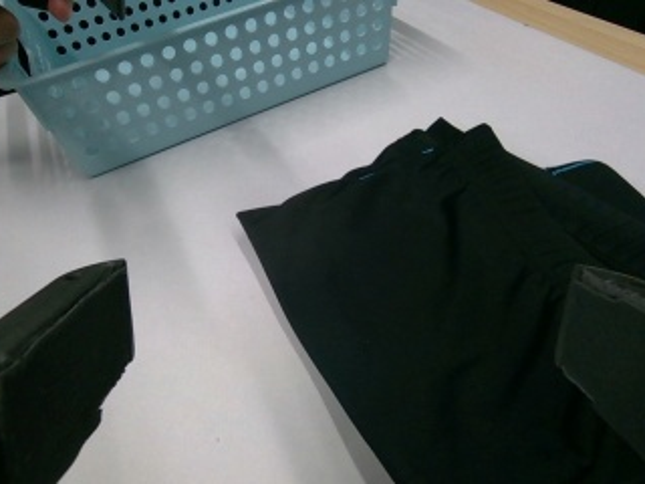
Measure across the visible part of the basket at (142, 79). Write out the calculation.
Real size ~ 22.3 cm
Edges: (3, 87), (321, 87)
Size in pixels = 321 - 3 = 318 px
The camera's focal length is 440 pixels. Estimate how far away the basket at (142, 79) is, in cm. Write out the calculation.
Distance from the camera = focal length * real size / size in pixels = 440 * 22.3 / 318 = 30.9 cm
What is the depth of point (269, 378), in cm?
20.5
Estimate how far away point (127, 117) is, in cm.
30.5
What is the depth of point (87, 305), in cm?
6.6
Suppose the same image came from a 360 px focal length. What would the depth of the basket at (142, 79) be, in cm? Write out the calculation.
Distance from the camera = focal length * real size / size in pixels = 360 * 22.3 / 318 = 25.2 cm
